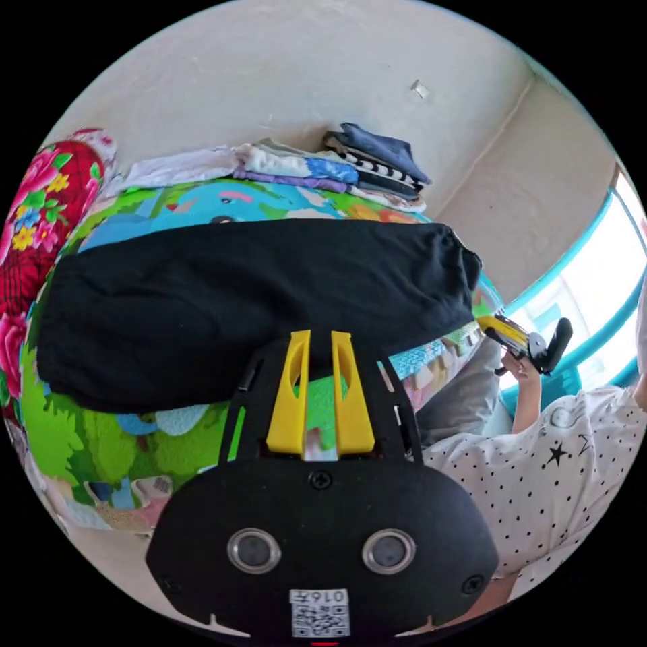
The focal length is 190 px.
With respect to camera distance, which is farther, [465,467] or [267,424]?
[465,467]

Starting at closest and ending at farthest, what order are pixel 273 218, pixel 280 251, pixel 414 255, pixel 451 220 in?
pixel 280 251 → pixel 273 218 → pixel 414 255 → pixel 451 220

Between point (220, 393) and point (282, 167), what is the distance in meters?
0.562

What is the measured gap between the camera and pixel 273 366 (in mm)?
92

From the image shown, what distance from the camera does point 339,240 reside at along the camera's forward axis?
328 millimetres

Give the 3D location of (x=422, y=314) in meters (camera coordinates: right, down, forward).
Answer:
(0.163, -0.025, 0.292)

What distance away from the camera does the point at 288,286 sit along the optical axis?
23.3 cm

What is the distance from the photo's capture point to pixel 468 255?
515 millimetres

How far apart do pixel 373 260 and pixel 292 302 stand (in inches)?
7.78

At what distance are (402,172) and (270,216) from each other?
58.4 cm

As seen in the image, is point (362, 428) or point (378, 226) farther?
point (378, 226)

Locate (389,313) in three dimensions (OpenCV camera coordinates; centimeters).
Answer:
(9.8, -2.3, 27.3)

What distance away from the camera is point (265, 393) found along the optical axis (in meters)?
0.079

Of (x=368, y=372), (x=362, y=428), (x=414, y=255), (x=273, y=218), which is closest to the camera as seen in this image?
(x=362, y=428)

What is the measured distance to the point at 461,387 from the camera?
43.0 cm

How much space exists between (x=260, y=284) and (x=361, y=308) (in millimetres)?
138

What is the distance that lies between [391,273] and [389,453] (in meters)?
0.334

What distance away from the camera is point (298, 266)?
25.8cm

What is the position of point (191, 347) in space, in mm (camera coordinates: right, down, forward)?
(-127, 17, 154)

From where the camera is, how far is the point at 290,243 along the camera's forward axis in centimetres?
27.7

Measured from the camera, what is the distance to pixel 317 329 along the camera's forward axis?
0.217 meters

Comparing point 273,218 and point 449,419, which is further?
point 449,419

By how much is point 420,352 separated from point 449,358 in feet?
0.260
